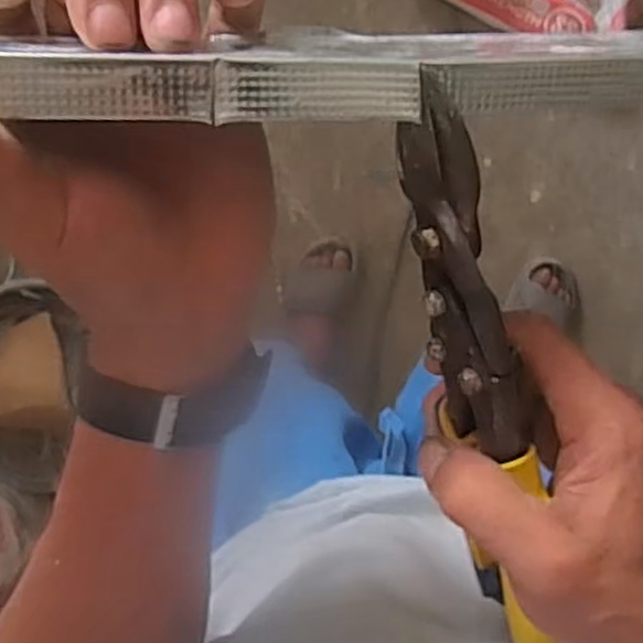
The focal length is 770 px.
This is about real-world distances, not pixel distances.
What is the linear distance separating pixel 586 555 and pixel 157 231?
179 mm

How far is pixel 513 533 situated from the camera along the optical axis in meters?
0.28

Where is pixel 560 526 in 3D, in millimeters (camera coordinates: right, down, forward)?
(82, 67, 273)

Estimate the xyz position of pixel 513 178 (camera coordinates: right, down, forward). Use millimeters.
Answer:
(351, -267, 1364)

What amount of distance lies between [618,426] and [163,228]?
0.17 metres

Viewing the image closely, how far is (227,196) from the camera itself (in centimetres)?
27.3

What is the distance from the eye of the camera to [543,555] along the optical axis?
0.27 m

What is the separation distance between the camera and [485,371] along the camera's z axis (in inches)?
10.60

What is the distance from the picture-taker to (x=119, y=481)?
0.31 meters

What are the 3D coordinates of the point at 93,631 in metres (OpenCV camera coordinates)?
(-0.089, 0.119, 0.329)

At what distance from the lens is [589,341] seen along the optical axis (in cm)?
141.5

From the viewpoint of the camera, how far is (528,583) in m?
0.27

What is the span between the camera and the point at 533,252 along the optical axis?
1401mm

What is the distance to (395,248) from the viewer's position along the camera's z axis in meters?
1.38

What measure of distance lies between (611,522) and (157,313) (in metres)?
0.17
